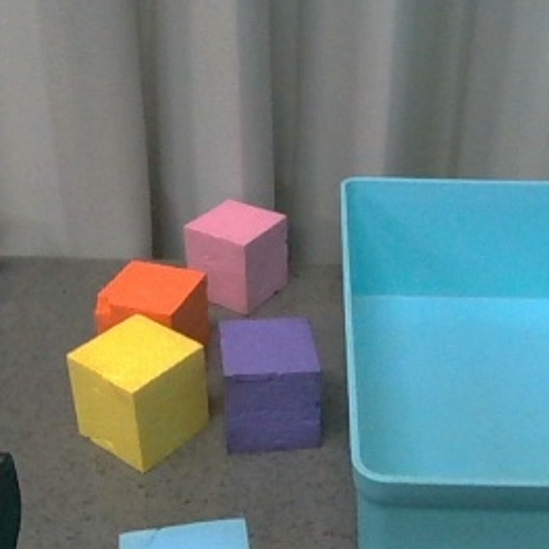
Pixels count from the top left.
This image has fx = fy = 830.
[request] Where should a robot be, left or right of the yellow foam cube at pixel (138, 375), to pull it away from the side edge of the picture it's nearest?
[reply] right
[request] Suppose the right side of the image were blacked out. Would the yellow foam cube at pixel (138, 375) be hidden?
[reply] no
